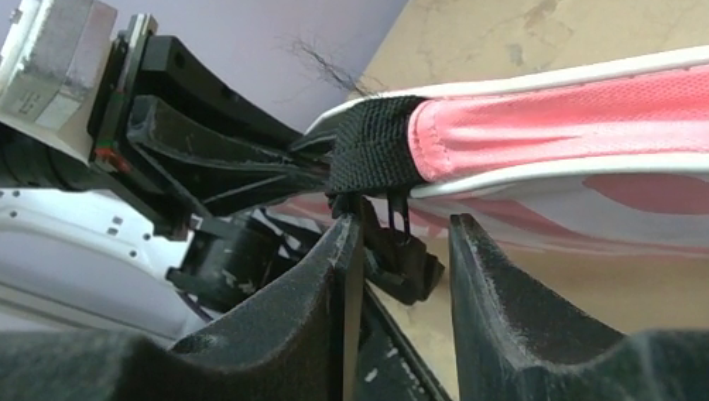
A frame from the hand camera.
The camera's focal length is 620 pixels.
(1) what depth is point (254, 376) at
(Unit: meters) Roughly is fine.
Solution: about 0.05 meters
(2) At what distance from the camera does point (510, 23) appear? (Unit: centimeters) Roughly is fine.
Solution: about 58 centimeters
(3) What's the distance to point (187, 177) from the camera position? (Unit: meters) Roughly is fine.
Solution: about 0.30 meters
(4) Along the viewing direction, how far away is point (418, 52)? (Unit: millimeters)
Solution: about 713 millimeters
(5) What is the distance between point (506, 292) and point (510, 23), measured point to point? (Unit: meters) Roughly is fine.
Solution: about 0.54 meters
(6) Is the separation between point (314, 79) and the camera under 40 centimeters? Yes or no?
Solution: no
